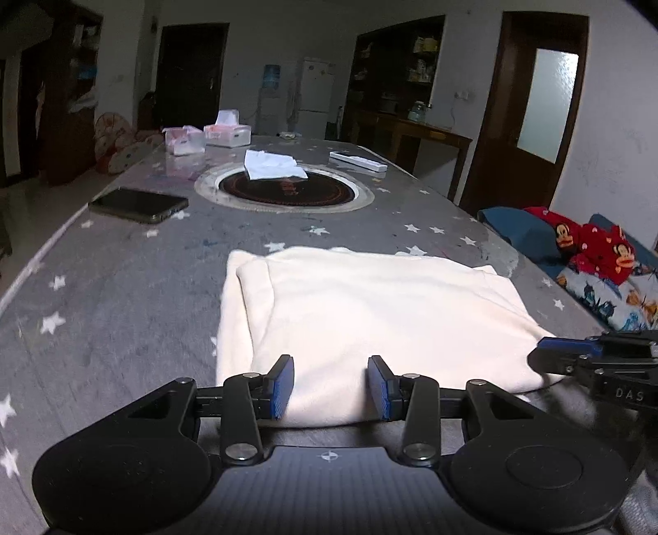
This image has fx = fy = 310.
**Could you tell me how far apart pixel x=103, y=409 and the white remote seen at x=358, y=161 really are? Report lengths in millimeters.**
Approx. 721 mm

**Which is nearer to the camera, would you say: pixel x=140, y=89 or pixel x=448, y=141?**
Pixel x=448, y=141

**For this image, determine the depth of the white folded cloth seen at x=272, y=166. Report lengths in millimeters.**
Approx. 589 mm

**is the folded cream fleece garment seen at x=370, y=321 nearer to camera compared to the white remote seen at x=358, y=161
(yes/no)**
Yes

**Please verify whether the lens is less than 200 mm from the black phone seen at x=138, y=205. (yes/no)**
No

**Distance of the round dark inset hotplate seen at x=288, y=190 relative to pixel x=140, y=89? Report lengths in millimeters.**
Approx. 4252 mm

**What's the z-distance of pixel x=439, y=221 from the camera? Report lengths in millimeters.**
Approx. 469 mm

